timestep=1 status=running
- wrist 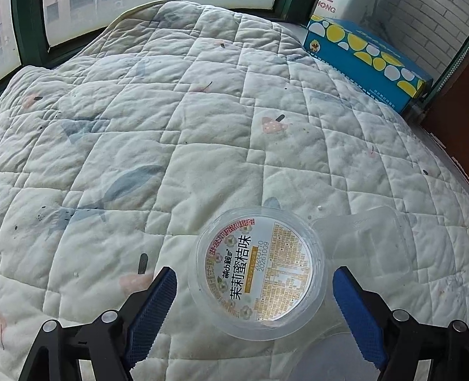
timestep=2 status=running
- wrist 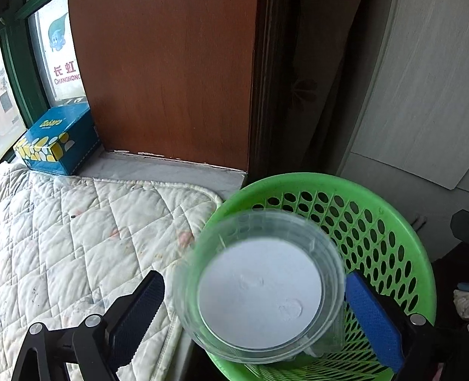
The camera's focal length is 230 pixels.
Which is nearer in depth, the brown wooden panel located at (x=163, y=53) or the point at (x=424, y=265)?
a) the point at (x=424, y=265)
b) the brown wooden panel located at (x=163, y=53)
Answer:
a
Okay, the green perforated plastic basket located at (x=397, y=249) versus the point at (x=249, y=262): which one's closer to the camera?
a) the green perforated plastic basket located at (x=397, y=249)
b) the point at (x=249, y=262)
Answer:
b
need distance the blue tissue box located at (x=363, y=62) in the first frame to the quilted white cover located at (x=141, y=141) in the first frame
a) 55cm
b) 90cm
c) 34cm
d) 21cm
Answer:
c
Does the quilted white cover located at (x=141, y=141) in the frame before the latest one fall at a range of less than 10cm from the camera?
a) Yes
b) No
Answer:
b
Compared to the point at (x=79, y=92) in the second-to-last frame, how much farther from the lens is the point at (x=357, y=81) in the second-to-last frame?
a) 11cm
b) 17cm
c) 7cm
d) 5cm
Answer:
a
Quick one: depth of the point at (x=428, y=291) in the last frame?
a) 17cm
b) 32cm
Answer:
a
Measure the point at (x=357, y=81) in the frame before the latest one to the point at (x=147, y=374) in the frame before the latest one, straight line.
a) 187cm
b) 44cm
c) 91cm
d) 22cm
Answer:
b
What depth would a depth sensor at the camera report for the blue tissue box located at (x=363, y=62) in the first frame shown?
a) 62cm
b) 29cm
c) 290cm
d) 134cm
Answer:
b
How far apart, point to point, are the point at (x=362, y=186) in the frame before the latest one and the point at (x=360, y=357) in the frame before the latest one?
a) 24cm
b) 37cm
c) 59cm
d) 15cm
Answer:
d
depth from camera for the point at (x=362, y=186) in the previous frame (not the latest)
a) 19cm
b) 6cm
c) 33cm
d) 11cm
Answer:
a
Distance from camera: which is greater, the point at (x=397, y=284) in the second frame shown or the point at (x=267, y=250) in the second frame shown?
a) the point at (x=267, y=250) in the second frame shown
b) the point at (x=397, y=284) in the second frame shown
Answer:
b
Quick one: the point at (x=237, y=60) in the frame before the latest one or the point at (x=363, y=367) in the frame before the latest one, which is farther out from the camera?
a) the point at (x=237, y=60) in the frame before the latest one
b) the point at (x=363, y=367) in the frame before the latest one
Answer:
a
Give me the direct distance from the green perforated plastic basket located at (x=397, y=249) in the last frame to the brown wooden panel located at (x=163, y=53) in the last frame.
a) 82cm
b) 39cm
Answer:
b
